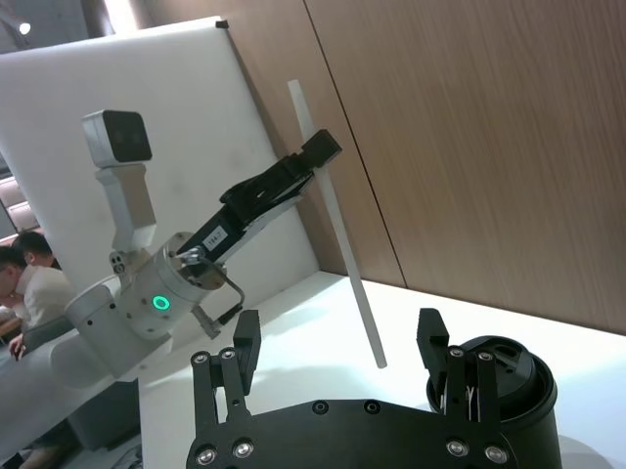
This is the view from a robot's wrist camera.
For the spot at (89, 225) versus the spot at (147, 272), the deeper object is the spot at (89, 225).
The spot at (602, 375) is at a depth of 37.0 centimetres.
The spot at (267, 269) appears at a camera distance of 93.5 centimetres.
